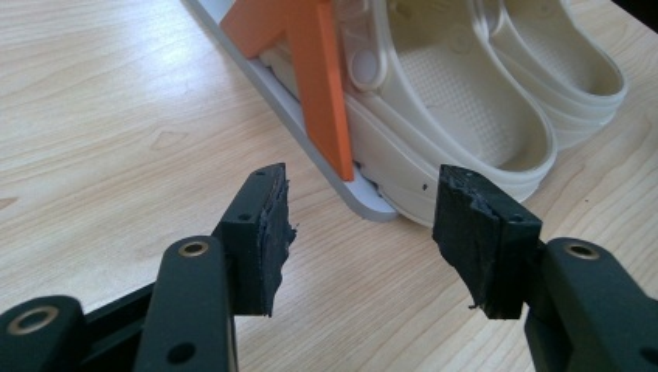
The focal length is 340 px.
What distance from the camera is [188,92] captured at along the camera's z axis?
0.213 meters

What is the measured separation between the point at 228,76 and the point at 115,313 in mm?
193

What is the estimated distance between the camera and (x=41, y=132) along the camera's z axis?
17.8cm

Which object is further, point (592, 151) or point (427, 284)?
point (592, 151)

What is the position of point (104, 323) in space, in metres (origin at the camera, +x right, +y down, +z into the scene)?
(-0.042, 0.026, 0.063)

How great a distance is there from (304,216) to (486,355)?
4.69 inches

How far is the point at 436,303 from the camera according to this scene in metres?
0.180

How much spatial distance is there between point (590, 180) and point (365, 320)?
0.722 feet

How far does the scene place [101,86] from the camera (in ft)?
0.658

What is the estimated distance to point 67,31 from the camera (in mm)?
215

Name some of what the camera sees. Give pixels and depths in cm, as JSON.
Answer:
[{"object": "orange rack brace", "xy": [317, 79], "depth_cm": 16.8}]

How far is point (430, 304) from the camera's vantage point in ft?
0.588

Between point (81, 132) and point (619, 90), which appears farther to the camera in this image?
point (619, 90)

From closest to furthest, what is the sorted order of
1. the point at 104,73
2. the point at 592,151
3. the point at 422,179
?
the point at 422,179 → the point at 104,73 → the point at 592,151

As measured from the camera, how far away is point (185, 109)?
8.11 inches

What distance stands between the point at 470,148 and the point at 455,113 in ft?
0.078

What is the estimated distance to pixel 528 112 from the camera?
0.585 feet

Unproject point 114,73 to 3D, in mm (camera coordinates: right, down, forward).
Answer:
(-133, -70, 207)
